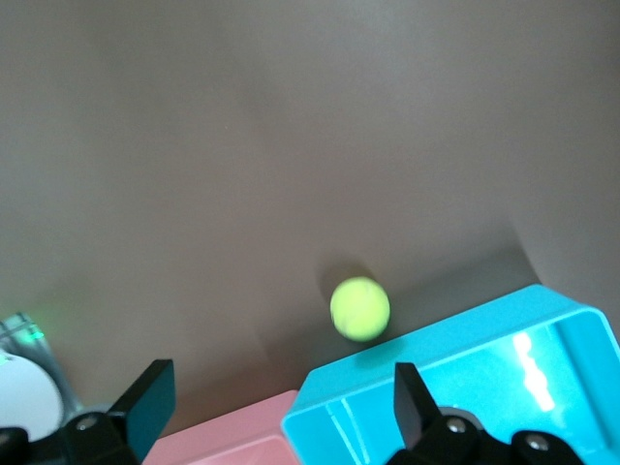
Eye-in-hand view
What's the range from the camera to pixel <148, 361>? The camera is 51.3 centimetres from pixel <148, 361>.
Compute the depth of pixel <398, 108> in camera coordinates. Around 40.0 centimetres.
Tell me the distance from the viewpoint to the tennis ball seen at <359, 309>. The camera is 41.7 centimetres from the tennis ball seen at <359, 309>.
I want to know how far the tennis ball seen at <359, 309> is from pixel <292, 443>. Just about 15.4 centimetres.
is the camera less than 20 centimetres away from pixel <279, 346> No.
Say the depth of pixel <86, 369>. Somewhere near 53.3 centimetres.
